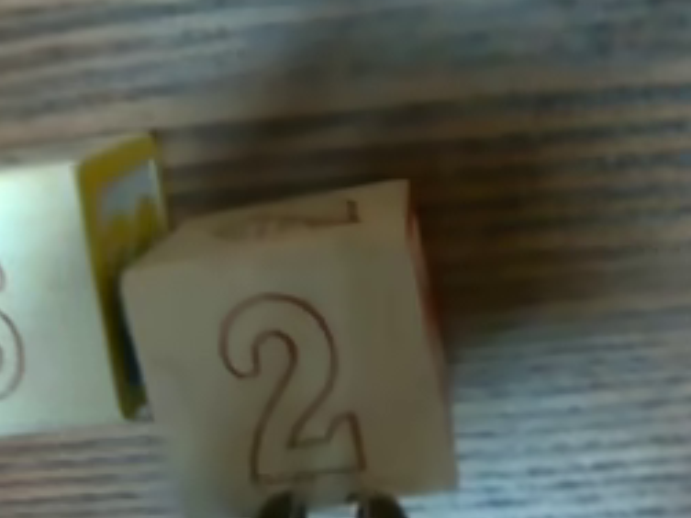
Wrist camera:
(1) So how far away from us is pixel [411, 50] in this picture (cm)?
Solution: 11.3 cm
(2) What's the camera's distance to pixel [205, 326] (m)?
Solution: 0.091 m
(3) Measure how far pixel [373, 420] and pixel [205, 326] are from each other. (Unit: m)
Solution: 0.019 m
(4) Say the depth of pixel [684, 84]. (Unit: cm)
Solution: 11.1 cm
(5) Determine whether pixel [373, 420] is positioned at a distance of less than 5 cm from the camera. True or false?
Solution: false
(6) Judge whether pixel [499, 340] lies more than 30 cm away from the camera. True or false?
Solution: false
